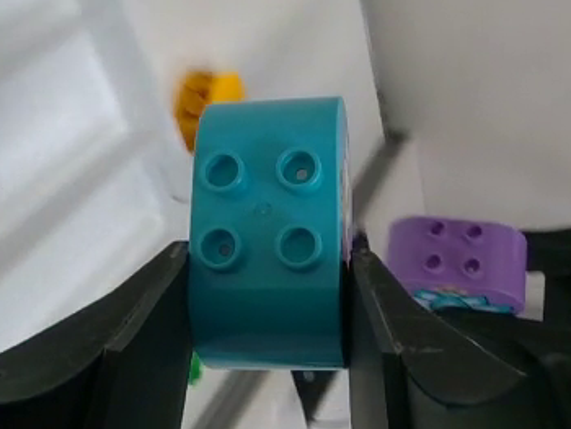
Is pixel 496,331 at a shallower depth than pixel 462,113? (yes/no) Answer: Yes.
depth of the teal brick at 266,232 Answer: Depth: 134 mm.
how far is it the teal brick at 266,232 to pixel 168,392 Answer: roughly 38 mm
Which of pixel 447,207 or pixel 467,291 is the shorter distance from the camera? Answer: I'd say pixel 467,291.
